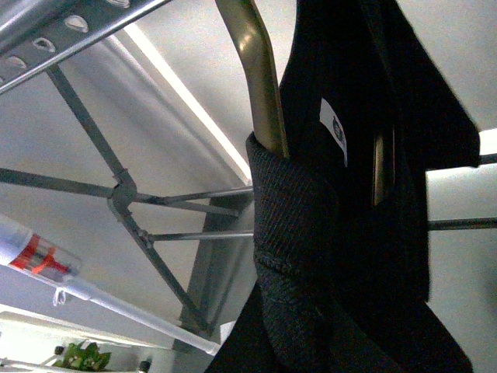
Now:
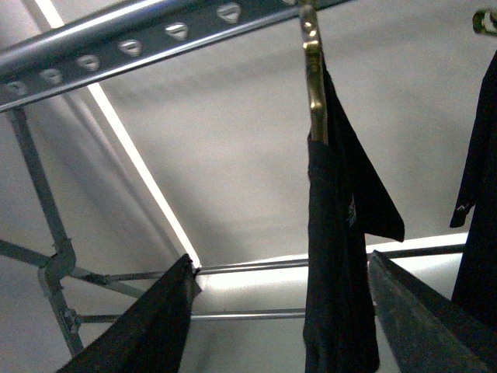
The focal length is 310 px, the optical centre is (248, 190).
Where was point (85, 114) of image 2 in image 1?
[113, 39]
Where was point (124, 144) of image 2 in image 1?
[158, 65]
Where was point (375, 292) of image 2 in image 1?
on the gripper
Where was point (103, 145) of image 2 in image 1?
[138, 70]
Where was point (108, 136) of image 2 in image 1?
[140, 60]
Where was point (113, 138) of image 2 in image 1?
[146, 61]
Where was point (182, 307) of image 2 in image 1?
on the gripper
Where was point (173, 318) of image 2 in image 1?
on the gripper
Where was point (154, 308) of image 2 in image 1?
on the gripper
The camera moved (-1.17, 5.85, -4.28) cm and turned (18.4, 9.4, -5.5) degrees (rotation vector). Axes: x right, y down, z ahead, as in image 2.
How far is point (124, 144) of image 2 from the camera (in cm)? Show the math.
Same point in image 1: (158, 65)
Lens distortion: small
Without the rotation = (158, 65) rotated by (-18.4, -9.4, 5.5) degrees = (117, 157)
Parallax in y = 157 - 144 = 13 px
Pixels from centre = 157 - 190 = -33 px
Depth = (focal length · move down - pixels from centre · move ahead) / parallax = (310 · 5.85 - (-33) · (-4.28)) / 13 = (1813.5 - 141.24) / 13 = 1672.26 / 13 = 128.6 cm
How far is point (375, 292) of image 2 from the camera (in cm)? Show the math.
Same point in image 1: it moves with the camera, so can't triangulate
Depth by eye ≈ 9.5 cm
